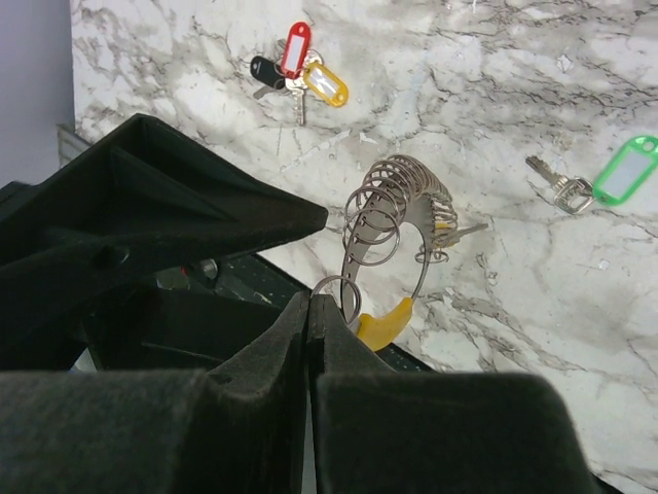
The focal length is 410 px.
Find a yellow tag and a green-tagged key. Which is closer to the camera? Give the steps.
Yellow tag: pixel (321, 79), depth ≈ 36.0 cm
Green-tagged key: pixel (633, 164), depth ≈ 25.8 cm
Comparison: 25.8 < 36.0
Answer: green-tagged key
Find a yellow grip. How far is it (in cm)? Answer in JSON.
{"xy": [377, 331], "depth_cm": 19.1}
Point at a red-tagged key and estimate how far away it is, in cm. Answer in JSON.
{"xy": [298, 41], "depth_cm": 36.2}
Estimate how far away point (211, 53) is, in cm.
42.8
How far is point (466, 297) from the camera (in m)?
0.350
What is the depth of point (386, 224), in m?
0.164
